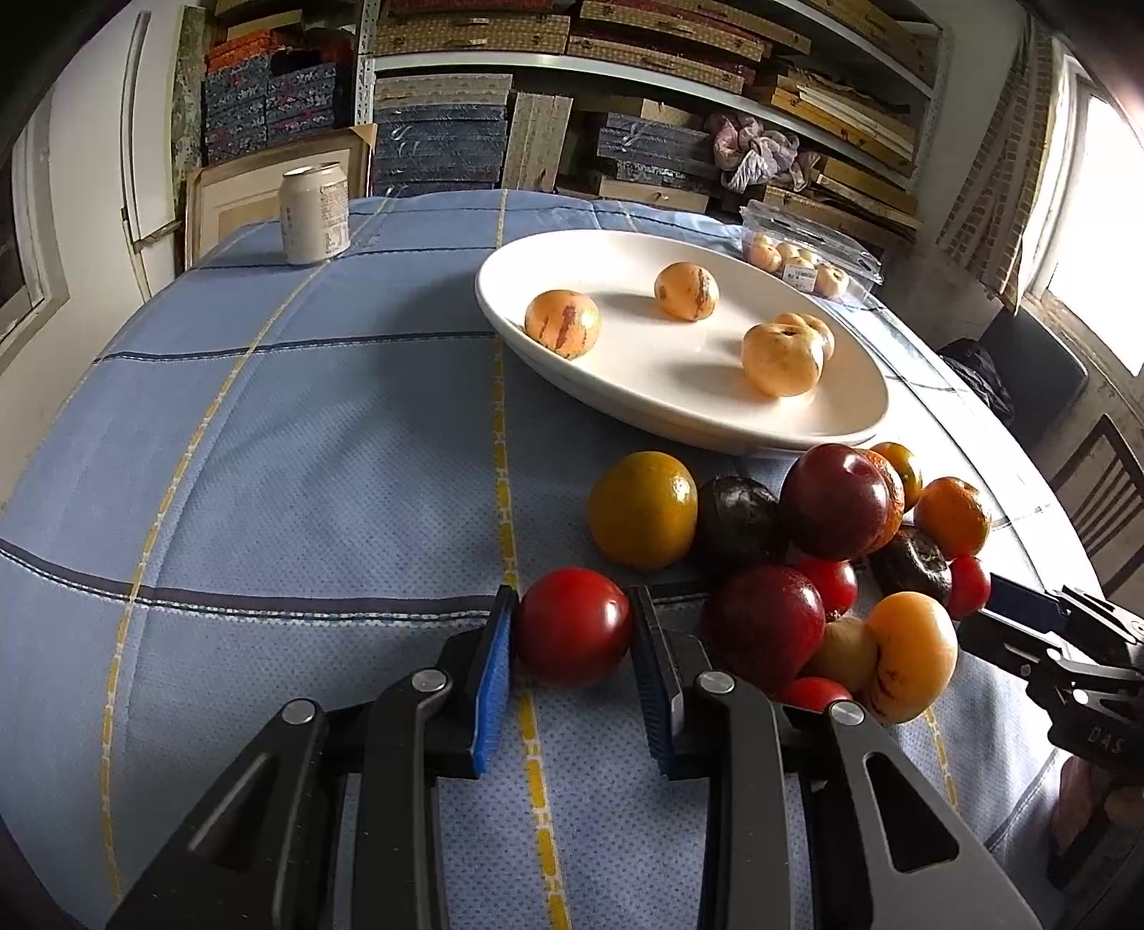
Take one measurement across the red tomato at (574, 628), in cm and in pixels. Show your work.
Real size ≈ 3.2 cm
Edge pixels: (574, 566), (574, 687)
Size in the image = 687 − 566 = 121 px
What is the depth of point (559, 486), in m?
0.172
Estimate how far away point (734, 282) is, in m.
0.315
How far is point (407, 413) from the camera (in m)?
0.187
